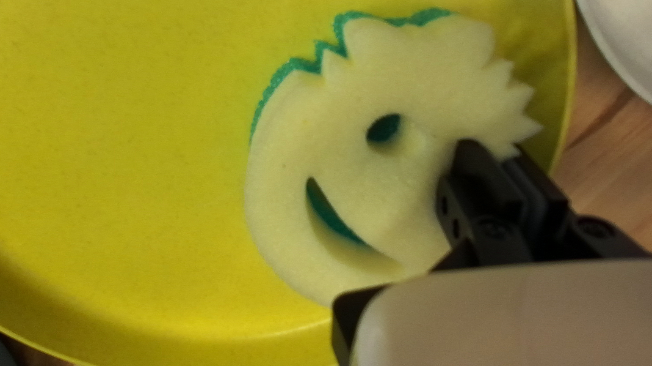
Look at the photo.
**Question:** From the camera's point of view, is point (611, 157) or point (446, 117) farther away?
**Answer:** Point (611, 157).

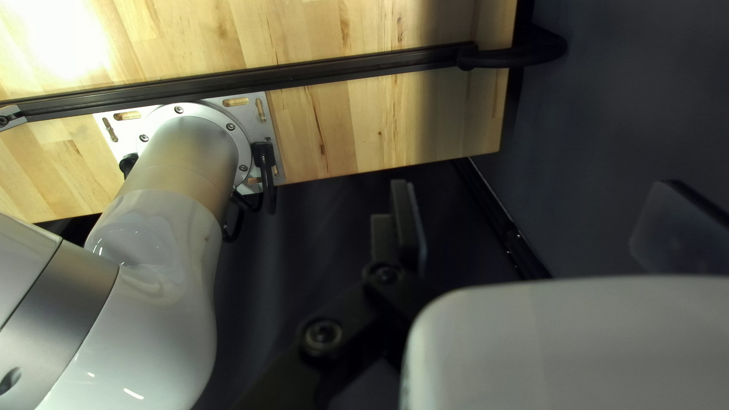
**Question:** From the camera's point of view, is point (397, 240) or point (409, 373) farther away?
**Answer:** Point (397, 240).

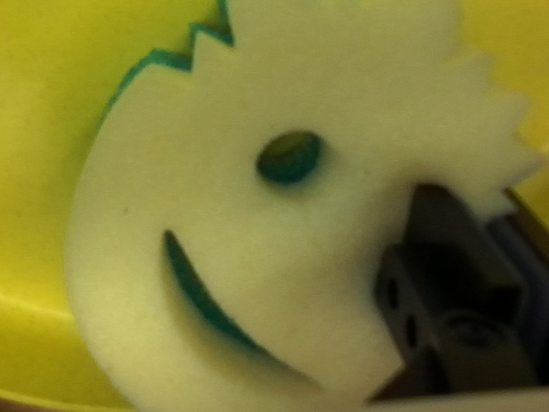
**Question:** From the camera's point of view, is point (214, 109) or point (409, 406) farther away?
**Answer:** Point (214, 109).

